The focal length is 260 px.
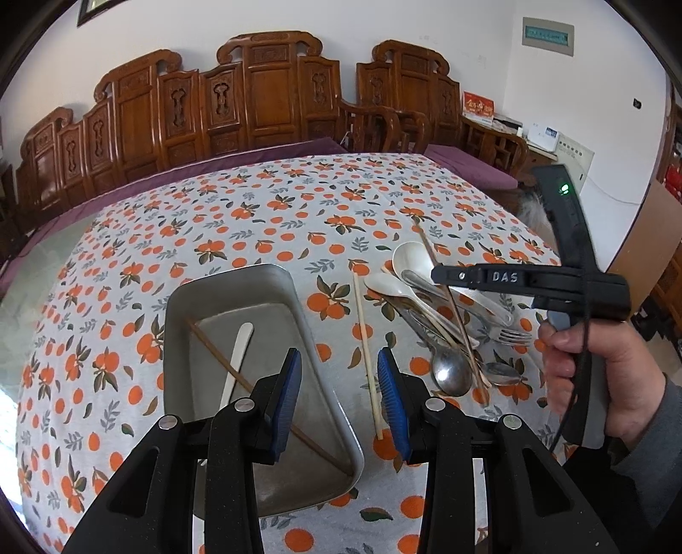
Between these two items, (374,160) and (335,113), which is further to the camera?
(335,113)

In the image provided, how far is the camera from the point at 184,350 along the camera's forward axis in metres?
0.22

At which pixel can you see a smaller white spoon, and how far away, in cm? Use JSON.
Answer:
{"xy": [384, 284], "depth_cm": 29.5}

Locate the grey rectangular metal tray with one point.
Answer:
(299,298)

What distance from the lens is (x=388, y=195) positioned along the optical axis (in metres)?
0.49

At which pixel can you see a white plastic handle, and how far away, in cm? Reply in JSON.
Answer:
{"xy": [239, 354], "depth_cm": 22.7}

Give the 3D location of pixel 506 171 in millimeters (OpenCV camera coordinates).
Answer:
(913, -650, 1126)

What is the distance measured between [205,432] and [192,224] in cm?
42.9

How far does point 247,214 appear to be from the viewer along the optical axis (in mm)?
420

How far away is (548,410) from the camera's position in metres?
0.19

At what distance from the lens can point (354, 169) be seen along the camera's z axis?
0.59 metres

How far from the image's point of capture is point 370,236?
0.39 metres

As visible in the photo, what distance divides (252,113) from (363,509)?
1.41 m

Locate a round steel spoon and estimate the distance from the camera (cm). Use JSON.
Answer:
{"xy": [452, 373], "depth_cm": 22.4}

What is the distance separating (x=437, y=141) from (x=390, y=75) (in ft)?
1.66

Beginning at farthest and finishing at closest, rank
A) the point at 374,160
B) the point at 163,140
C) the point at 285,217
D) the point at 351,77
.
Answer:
the point at 351,77 > the point at 163,140 > the point at 374,160 > the point at 285,217

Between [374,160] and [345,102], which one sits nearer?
[374,160]

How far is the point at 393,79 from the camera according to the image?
1095 millimetres

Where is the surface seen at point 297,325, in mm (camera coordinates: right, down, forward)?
(-44, 36, 262)

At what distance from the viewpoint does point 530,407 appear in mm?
199

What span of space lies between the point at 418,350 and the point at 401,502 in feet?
0.48
